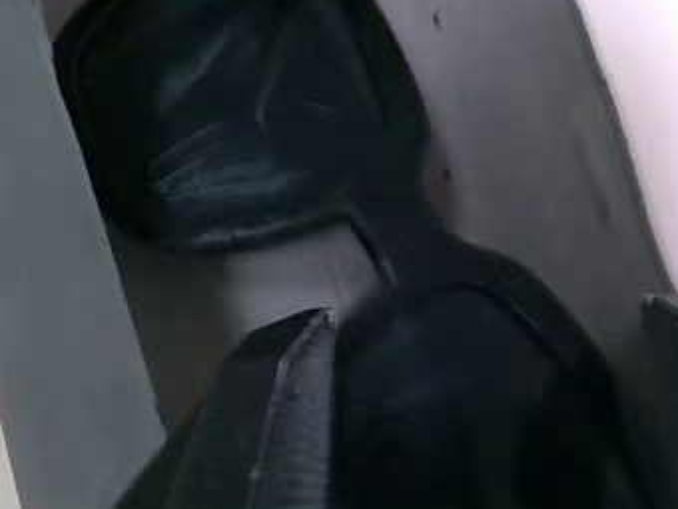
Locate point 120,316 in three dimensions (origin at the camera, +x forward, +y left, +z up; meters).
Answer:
(0.095, 0.025, -0.007)

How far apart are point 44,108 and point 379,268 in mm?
55

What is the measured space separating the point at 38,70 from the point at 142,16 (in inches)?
1.20

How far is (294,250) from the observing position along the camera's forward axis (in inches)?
5.15

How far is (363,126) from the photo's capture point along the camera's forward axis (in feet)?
0.454

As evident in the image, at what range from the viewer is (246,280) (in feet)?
0.422

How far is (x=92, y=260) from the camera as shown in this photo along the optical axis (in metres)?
0.102

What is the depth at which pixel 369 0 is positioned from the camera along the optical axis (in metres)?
0.146

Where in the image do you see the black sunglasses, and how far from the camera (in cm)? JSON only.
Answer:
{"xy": [377, 366], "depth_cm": 11.7}

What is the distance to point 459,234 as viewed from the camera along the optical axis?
131mm

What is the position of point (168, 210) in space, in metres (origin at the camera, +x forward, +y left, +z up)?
(0.126, 0.026, 0.007)

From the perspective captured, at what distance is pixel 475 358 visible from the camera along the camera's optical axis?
0.377 ft

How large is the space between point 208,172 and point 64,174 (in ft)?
0.088

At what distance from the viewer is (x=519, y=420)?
0.356 ft

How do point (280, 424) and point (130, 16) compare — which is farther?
point (130, 16)

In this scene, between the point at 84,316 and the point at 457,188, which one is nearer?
the point at 84,316

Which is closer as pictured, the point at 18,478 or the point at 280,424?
the point at 280,424

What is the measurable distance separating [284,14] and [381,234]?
0.140 ft
